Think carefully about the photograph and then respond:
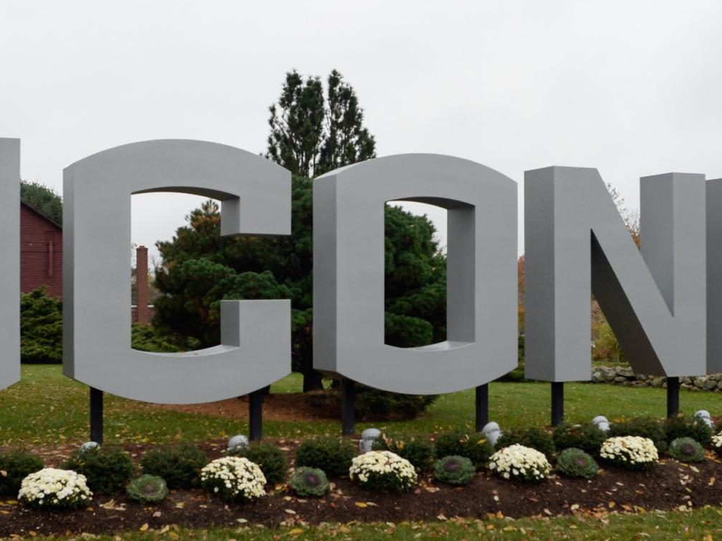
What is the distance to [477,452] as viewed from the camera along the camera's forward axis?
9.50m

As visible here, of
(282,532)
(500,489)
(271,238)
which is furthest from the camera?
(271,238)

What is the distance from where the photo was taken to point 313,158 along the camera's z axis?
78.5 feet

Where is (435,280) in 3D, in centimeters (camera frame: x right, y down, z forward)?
(123, 16, 1551)

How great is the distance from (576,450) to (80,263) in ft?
18.2

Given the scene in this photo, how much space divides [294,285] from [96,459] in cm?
698

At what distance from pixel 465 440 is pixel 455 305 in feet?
8.92

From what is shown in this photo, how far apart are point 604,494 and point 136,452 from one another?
4.90 metres

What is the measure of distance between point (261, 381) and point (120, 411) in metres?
5.96

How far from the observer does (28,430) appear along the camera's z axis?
13.6m

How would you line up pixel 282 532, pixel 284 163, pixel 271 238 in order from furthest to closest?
pixel 284 163 → pixel 271 238 → pixel 282 532

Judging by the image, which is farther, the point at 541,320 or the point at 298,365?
the point at 298,365

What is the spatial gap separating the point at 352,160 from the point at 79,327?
47.5ft

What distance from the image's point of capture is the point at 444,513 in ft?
27.5

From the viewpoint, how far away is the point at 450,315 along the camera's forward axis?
12.1m

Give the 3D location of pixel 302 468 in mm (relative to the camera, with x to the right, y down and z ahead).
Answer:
(-551, 1865, 8766)

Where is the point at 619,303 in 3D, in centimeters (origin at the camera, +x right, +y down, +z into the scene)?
(341, 44, 1236)

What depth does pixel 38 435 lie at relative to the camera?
43.2ft

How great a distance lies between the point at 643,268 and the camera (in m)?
12.3

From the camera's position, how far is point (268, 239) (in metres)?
15.3

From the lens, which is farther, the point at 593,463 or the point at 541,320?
the point at 541,320

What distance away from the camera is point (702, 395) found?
22943mm

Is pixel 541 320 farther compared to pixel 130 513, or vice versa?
pixel 541 320
